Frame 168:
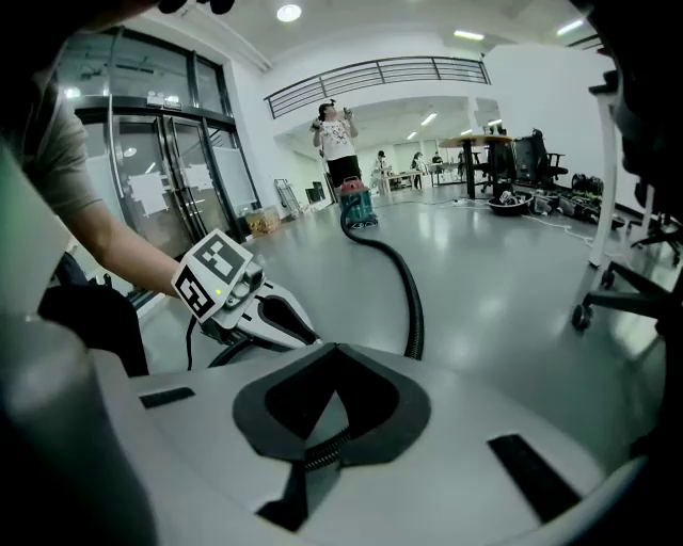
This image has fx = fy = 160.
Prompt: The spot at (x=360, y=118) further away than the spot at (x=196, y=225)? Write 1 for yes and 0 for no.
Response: 1

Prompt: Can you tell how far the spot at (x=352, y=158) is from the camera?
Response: 184.4 cm.

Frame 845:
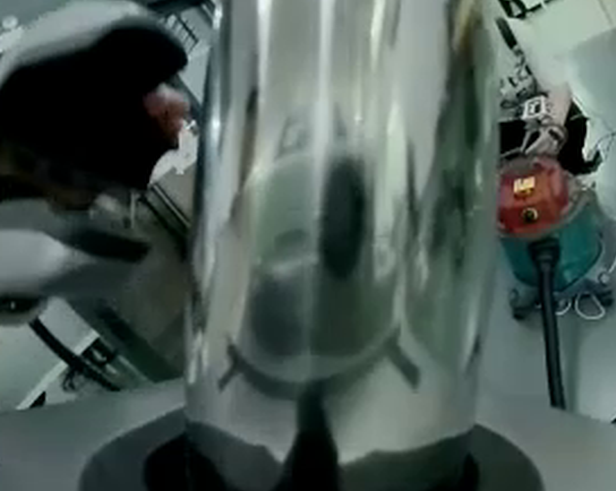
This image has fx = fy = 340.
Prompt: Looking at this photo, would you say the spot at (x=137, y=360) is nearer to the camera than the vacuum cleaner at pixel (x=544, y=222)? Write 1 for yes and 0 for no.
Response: 0

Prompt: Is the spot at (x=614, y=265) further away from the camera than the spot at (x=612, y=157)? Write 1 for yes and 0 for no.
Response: 0

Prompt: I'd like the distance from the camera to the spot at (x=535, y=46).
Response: 100.4 cm.

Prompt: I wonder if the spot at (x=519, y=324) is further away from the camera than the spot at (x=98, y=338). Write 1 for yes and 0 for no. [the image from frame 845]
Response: 0

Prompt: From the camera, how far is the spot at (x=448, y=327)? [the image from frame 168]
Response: 37.0 cm.

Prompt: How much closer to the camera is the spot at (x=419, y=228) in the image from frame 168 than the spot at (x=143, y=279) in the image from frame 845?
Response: 129.0 cm.

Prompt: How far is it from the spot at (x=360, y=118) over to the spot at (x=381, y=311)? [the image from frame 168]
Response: 558.6 cm.

